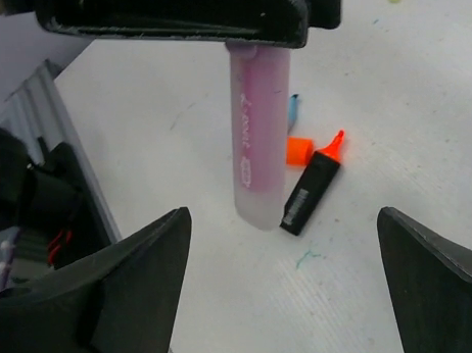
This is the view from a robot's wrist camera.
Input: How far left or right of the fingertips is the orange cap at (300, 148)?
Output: Relative to the jaws, the side-to-side position of the orange cap at (300, 148) is 1.4 centimeters right.
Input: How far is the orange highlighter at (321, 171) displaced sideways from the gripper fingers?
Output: With respect to the gripper tips, the lateral displacement of the orange highlighter at (321, 171) is 3.0 centimeters right.
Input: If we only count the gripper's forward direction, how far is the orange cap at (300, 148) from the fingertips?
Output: Projected onto the approach axis, the distance from the fingertips to the orange cap at (300, 148) comes to 15.2 centimeters.
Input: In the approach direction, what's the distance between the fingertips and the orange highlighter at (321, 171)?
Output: Along the gripper's pointing direction, the orange highlighter at (321, 171) lies ahead of the fingertips by 12.4 centimeters.
